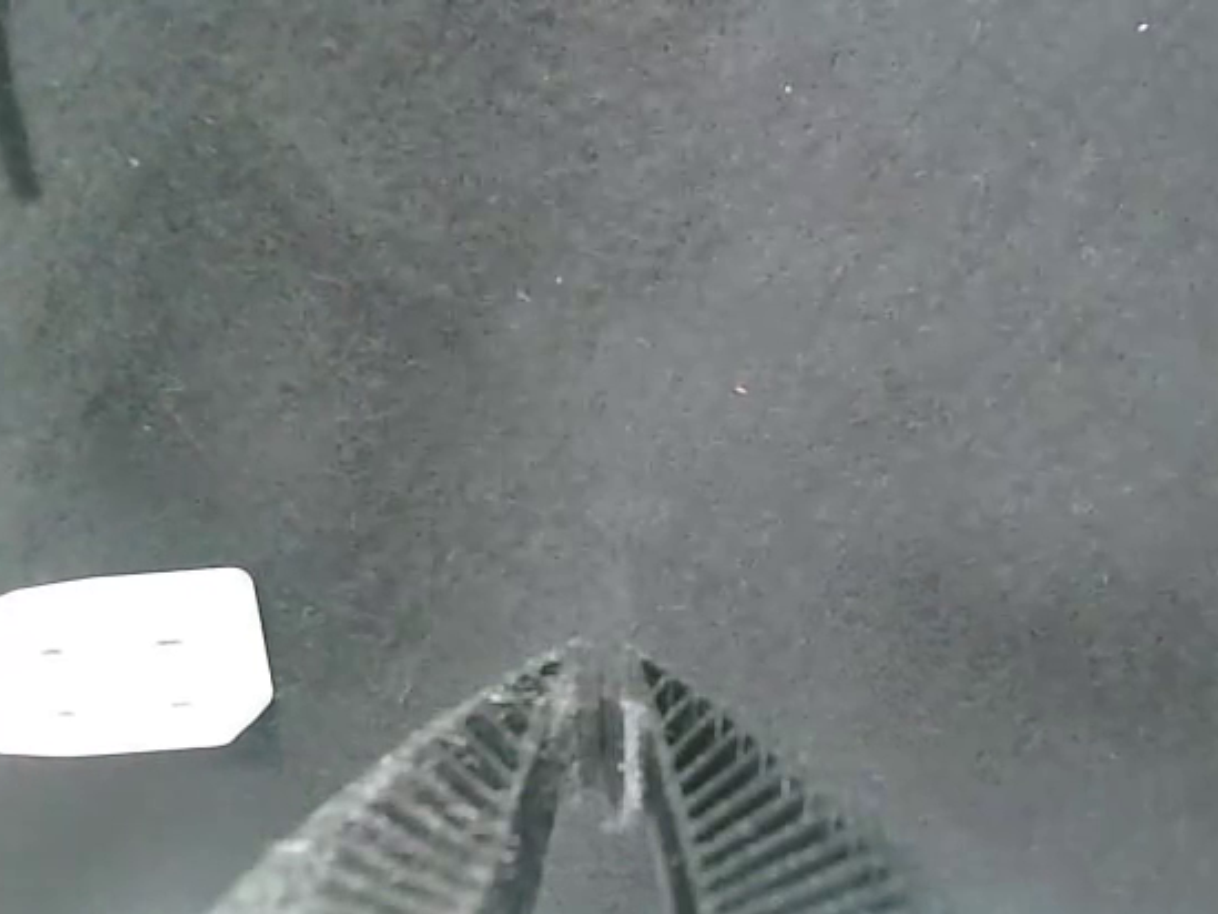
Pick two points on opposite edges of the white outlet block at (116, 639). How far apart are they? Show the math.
True span ≈ 3.7 cm
Endpoints: (112, 578), (126, 752)
Span in pixels = √((126 - 112)² + (752 - 578)²) = 175 px
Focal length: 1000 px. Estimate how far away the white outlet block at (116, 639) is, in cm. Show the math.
Depth = focal length × true span / span in pixels = 1000 × 3.7 / 175 = 21.1 cm
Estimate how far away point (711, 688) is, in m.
0.202
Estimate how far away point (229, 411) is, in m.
0.191
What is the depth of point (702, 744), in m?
0.108
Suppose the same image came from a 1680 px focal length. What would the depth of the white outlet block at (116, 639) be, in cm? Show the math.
Depth = focal length × true span / span in pixels = 1680 × 3.7 / 175 = 35.5 cm
